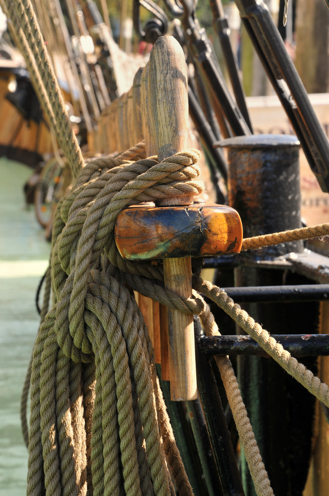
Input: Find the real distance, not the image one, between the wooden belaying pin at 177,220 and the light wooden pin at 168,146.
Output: 0.094 m
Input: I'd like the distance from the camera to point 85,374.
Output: 0.964 m
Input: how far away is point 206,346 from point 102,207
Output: 0.273 m
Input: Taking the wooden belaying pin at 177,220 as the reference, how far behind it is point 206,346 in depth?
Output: 0.200 m
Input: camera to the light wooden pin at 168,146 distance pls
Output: 0.903 m
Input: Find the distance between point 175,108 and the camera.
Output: 0.894 m
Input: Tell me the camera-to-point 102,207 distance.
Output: 0.919 m
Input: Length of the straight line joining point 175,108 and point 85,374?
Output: 0.346 m
